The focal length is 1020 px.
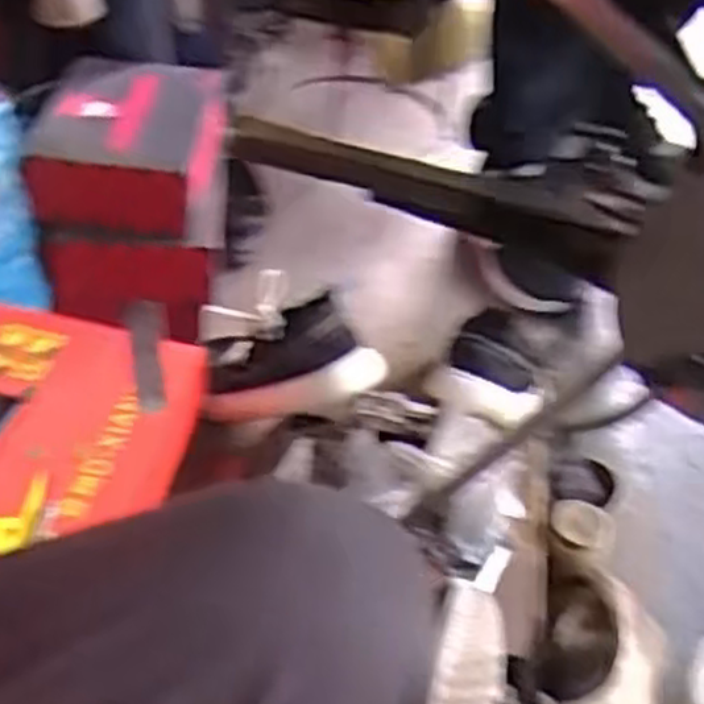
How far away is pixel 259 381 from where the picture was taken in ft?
3.114

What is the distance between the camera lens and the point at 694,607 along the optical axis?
0.956m

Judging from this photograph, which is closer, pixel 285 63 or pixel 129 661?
pixel 129 661

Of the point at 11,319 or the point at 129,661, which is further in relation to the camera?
the point at 11,319

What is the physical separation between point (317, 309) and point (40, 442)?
0.881 feet

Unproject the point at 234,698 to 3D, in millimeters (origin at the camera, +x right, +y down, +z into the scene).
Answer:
(-40, 117, 337)

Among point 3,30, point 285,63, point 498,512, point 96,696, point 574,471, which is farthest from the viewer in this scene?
point 285,63

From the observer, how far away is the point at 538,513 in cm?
88.0

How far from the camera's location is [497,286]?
1.186 m

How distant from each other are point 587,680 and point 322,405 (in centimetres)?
32.0

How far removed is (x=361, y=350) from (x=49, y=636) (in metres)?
0.572

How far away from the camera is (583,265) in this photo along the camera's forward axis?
59.4cm

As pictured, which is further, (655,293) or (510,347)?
(510,347)

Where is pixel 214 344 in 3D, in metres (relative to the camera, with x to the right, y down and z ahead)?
(-0.137, -0.006, 1.006)

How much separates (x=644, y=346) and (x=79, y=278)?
62.6 centimetres

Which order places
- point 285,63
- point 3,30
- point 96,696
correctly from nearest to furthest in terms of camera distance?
point 96,696, point 3,30, point 285,63

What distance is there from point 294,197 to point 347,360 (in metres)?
0.389

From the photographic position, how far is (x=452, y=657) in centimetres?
63.4

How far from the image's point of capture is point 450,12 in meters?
1.257

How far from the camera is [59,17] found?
42.83 inches

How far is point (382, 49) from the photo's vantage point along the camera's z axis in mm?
1416

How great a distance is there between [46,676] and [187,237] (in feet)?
2.282

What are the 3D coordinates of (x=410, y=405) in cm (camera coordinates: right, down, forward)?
(5.0, 4.7, 88.9)
